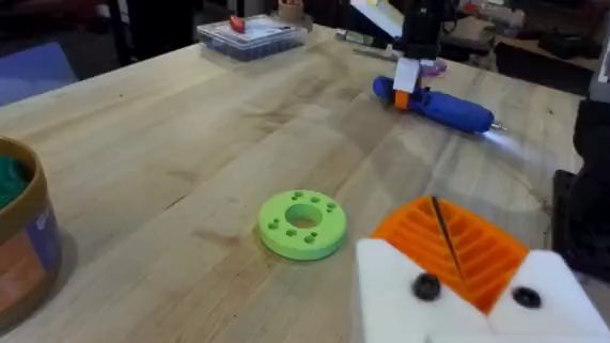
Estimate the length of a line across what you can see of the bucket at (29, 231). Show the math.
Physical size: about 12.1 cm
Opposite edges: (30, 150), (30, 313)
Size in the image = 313 - 150 = 163 px
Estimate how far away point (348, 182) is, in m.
0.482
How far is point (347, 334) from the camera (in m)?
0.314
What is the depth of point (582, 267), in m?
0.403
